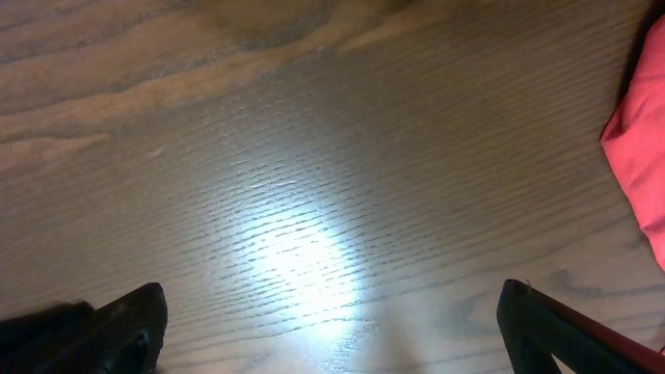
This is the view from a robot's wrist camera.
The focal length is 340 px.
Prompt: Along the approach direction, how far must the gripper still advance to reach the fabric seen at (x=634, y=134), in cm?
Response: 11.8cm

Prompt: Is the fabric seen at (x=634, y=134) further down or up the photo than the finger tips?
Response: up

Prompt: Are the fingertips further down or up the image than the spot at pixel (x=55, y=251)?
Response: down

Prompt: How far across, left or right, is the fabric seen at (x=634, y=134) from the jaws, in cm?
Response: right by 17.6cm

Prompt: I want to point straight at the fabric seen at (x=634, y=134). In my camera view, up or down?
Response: up

